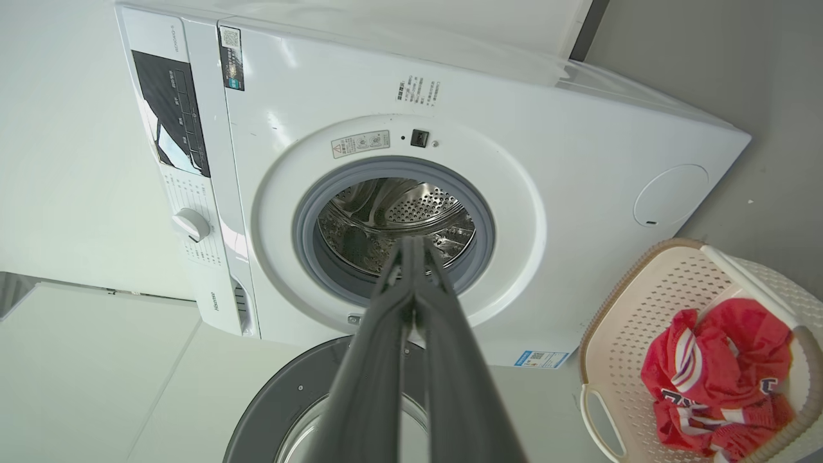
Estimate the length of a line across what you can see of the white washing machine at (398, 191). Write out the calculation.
True size ≈ 82.7 cm
Endpoints: (159, 170), (687, 217)
Apparent size = √((687 - 159)² + (217 - 170)²) = 530 px
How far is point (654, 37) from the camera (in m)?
0.653
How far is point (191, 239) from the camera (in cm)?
53.1
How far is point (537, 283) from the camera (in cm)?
58.4
